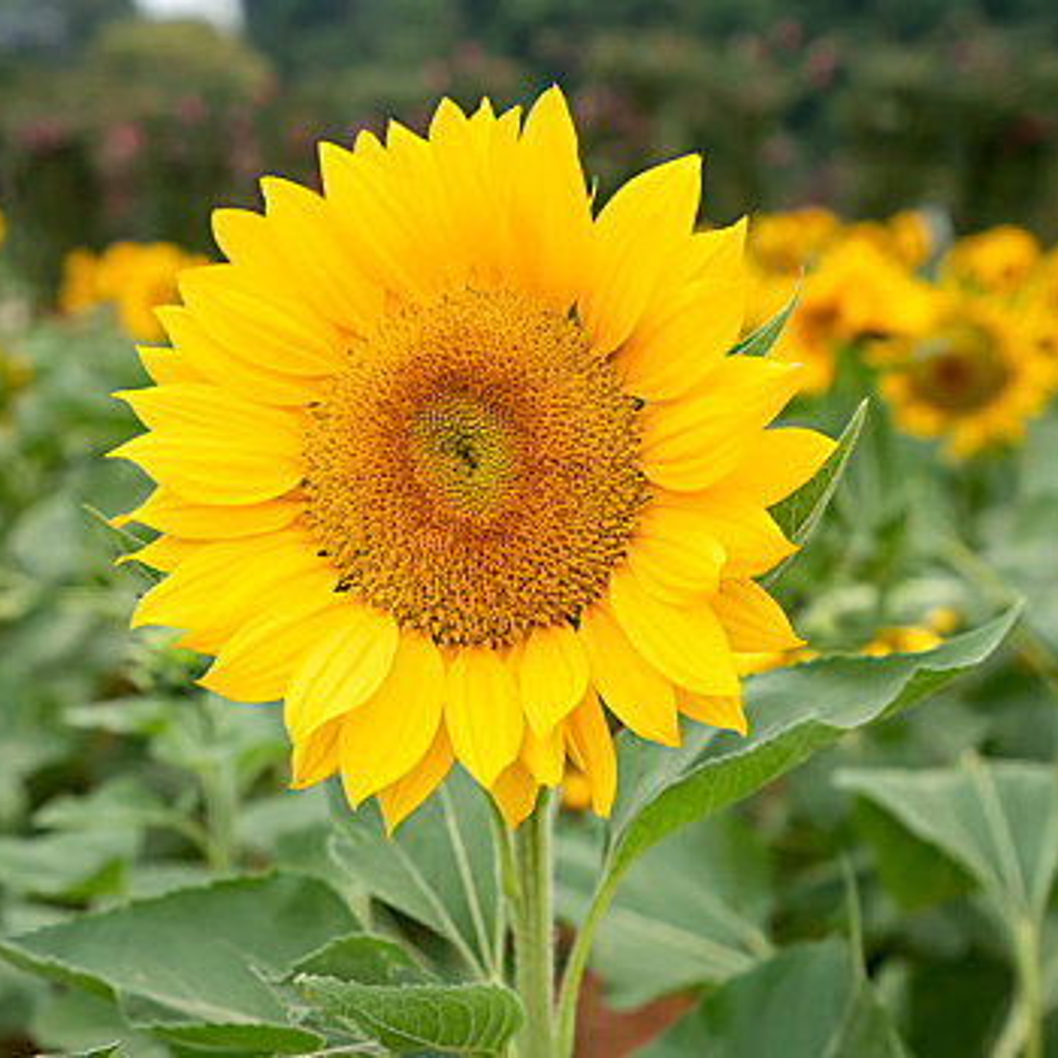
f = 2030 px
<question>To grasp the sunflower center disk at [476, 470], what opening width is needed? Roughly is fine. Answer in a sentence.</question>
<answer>Width-wise, the sunflower center disk at [476, 470] comes in at 78 mm.</answer>
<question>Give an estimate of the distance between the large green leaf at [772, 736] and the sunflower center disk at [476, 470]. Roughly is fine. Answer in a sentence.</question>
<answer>The sunflower center disk at [476, 470] lies at a distance from the large green leaf at [772, 736] of about 100 mm.</answer>
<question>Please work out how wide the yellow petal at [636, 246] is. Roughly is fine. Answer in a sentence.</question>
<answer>For the yellow petal at [636, 246], the width is 17 mm.</answer>
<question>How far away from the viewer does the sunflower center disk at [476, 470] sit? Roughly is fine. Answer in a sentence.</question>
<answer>The sunflower center disk at [476, 470] appears at a camera distance of 493 mm.</answer>
